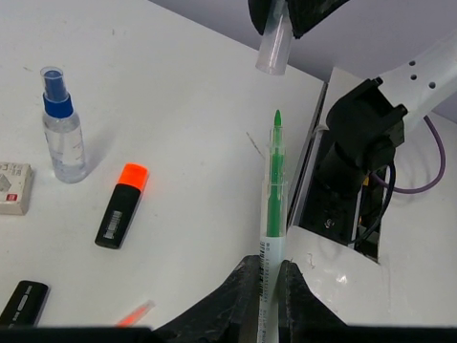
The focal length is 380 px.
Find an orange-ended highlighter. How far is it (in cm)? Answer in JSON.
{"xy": [133, 180], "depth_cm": 41.5}
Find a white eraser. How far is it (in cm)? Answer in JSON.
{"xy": [10, 189], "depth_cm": 36.2}
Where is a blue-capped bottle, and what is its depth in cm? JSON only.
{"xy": [60, 118], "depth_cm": 33.9}
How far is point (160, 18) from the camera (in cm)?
62.2
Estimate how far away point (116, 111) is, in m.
0.482
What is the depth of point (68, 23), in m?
0.542
